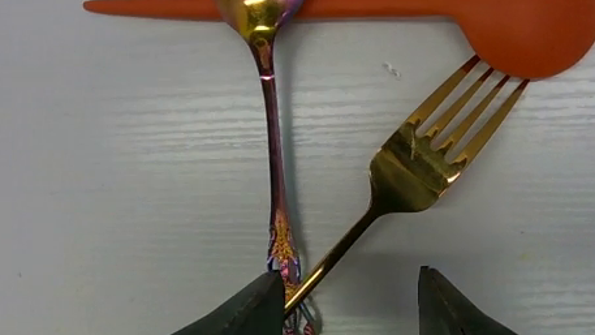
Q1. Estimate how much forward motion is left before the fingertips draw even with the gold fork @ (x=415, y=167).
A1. 3.1 centimeters

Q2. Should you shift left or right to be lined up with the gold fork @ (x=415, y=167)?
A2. right

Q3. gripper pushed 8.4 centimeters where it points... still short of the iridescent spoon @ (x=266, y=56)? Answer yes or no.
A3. no

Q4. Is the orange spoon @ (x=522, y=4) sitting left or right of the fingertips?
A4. right

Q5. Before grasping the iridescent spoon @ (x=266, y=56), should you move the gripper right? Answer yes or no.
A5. no

